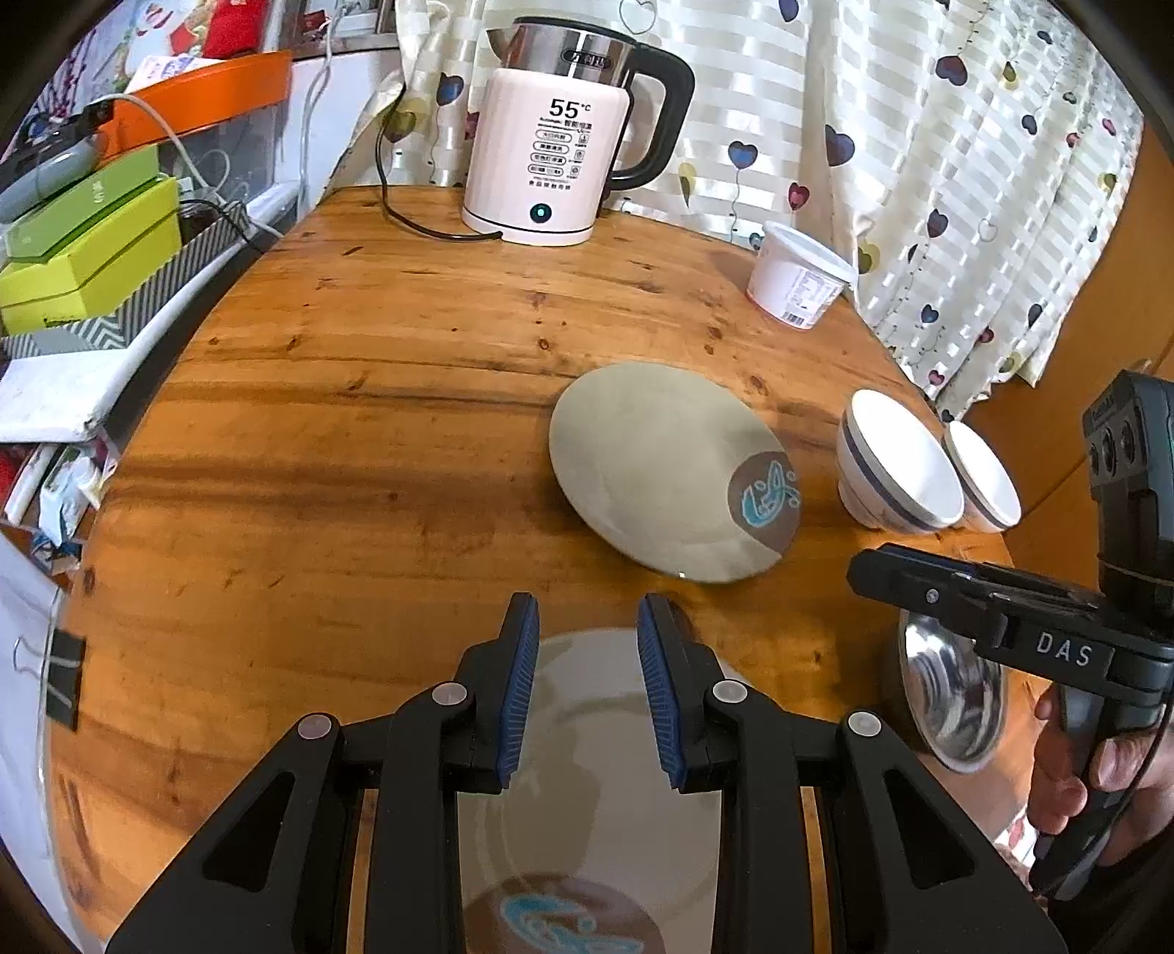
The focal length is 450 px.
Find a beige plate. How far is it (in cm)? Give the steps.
Position in the image: (654, 448)
Edges: (557, 404), (790, 537)
Size in the image = √((790 - 557)² + (537 - 404)²) = 268 px
Actual size ≈ 14.6 cm
Distance = focal length · actual size / size in the image = 450 · 14.6 / 268 = 24.5 cm
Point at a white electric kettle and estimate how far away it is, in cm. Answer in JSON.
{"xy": [556, 107], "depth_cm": 28.2}
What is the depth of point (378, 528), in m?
0.192
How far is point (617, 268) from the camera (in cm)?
40.4
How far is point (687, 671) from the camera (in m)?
0.086
